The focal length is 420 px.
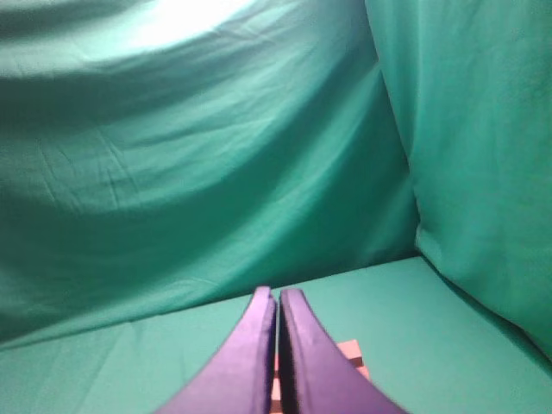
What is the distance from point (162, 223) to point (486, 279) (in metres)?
0.480

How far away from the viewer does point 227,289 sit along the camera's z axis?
2.359 feet

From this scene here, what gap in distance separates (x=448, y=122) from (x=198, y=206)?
0.396 meters

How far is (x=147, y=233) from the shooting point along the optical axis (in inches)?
27.77

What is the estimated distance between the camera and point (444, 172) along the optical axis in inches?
21.52

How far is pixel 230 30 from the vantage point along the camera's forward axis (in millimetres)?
625

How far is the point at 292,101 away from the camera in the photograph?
0.648 meters

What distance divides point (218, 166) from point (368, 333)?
330 millimetres

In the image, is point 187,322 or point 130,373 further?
point 187,322

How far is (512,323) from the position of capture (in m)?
0.462

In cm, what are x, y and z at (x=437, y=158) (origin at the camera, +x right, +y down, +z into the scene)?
(21.0, -4.4, 55.8)

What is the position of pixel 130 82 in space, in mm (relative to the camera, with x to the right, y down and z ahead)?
(-220, -163, 634)

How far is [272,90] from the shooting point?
649 mm

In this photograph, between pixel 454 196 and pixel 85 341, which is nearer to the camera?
pixel 454 196

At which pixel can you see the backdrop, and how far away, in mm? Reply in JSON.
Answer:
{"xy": [191, 172], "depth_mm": 673}

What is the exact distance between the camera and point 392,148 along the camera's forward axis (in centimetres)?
69.8

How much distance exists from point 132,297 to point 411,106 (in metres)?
0.553
